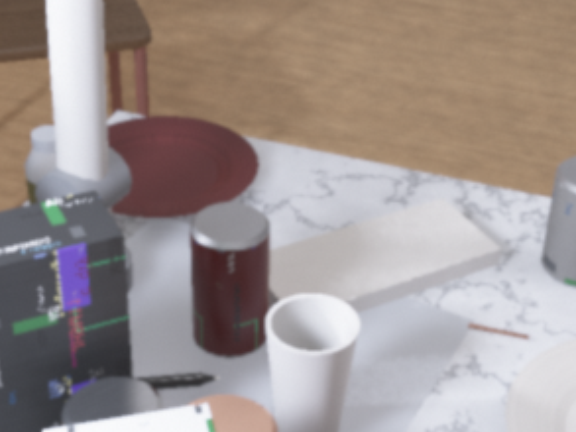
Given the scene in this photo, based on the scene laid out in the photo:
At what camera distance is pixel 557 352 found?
100.1 centimetres

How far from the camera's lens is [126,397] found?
0.79 meters

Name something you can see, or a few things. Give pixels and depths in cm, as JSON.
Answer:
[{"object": "box", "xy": [382, 258], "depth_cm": 109.8}]

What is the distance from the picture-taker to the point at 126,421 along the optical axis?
2.288 feet

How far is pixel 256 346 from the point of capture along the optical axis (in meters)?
1.01

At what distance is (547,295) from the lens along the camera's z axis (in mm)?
1089
